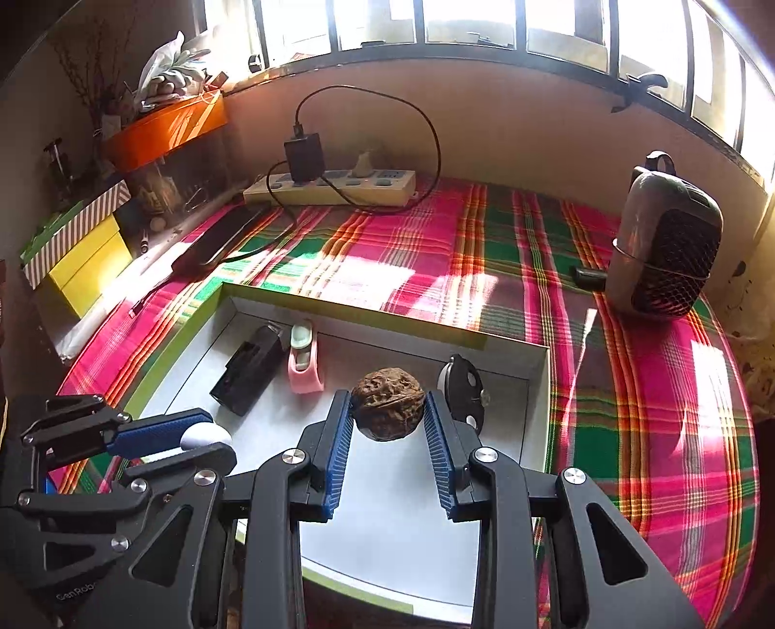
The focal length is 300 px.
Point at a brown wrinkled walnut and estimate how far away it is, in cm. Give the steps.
Pixel: (388, 404)
Edge pixels: (388, 367), (388, 441)
Size in pixels = 441 - 367 = 74 px
Real size ≈ 2.9 cm
Distance = focal length × real size / size in pixels = 300 × 2.9 / 74 = 11.8 cm
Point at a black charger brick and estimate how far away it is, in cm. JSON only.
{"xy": [304, 155], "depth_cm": 35.3}
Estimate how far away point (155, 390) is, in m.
0.162
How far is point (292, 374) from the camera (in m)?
0.170
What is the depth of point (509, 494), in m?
0.061
